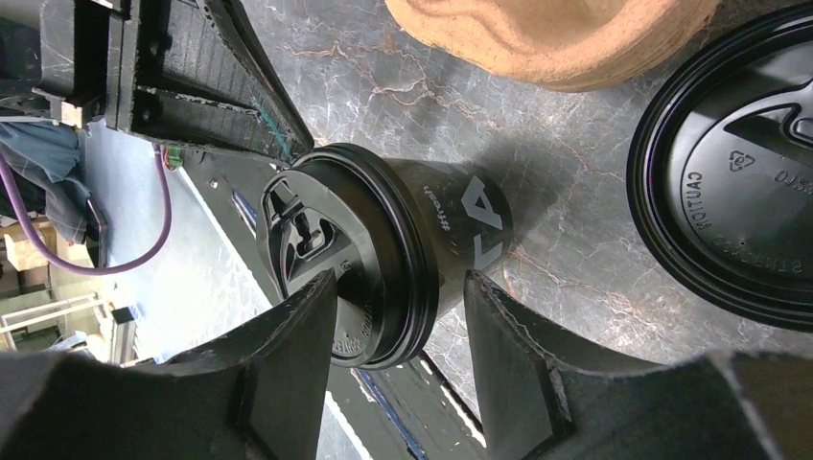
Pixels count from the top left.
(1) What's the sideways correction so the jaws line up with the black lid near [721, 155]? Reply in plain English.
Solution: 4.3 inches right to line up with the black lid near [721, 155].
(2) What's the forward offset of the black lid near [721, 155] from the fingertips along the tool axis? Tell me briefly.
Solution: 1.0 inches ahead.
